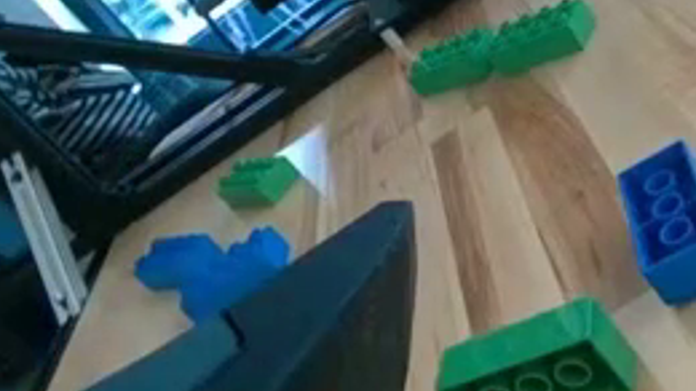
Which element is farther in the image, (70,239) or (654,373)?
(70,239)

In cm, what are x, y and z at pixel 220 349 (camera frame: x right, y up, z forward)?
(-0.9, -1.2, 7.3)

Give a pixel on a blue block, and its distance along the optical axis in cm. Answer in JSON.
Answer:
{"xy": [673, 218], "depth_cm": 31.0}

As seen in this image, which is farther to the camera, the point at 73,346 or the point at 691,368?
the point at 73,346

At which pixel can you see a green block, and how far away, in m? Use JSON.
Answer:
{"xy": [536, 360], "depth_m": 0.299}

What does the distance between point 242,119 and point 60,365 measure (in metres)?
0.242

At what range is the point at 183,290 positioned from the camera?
2.043ft

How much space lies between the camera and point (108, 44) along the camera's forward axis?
760 mm

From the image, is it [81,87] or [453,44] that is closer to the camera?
[453,44]

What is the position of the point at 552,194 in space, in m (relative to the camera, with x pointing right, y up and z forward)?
(0.100, 0.000, 0.418)

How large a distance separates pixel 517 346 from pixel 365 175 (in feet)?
0.936

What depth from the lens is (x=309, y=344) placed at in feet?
0.238

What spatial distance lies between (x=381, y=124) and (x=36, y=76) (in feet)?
1.134

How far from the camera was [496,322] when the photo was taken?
37.7cm

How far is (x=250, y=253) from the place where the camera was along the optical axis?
0.564m

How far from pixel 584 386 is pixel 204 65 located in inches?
20.86

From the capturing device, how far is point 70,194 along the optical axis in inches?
32.12

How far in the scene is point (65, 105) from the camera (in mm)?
823

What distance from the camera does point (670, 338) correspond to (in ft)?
0.996
